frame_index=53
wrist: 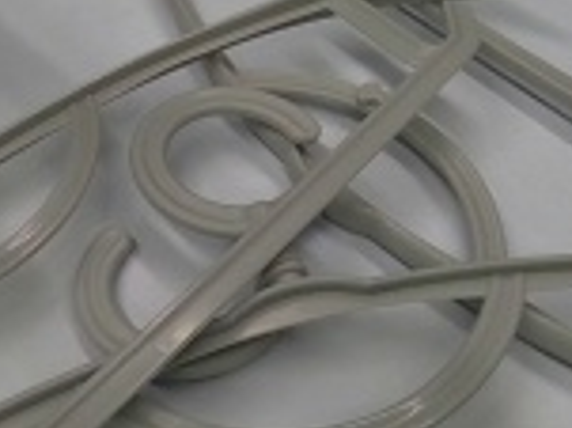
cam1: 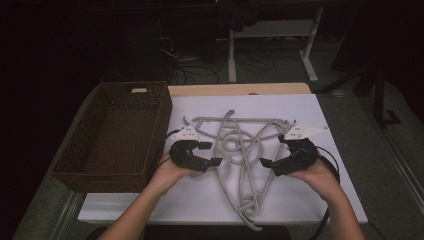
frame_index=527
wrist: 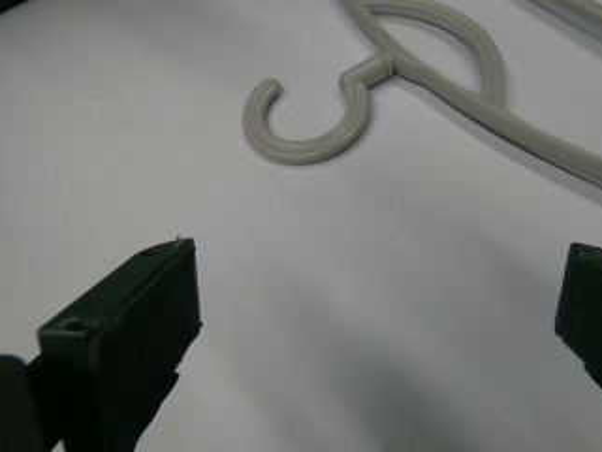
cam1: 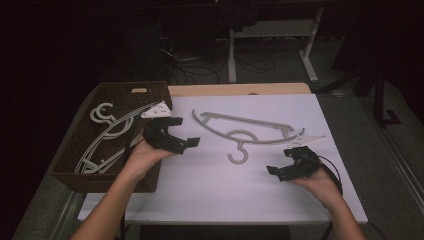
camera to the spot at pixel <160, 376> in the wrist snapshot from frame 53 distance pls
22.9 cm

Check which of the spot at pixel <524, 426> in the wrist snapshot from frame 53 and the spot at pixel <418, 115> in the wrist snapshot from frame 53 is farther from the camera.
the spot at pixel <418, 115> in the wrist snapshot from frame 53

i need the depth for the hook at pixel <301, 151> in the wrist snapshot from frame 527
19.7 cm

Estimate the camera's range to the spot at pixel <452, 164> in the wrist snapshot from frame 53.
28.9 cm

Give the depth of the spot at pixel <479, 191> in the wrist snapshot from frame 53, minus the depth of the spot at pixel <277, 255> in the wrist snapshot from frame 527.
10.8 cm

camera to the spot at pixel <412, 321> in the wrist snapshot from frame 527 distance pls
14.9 cm

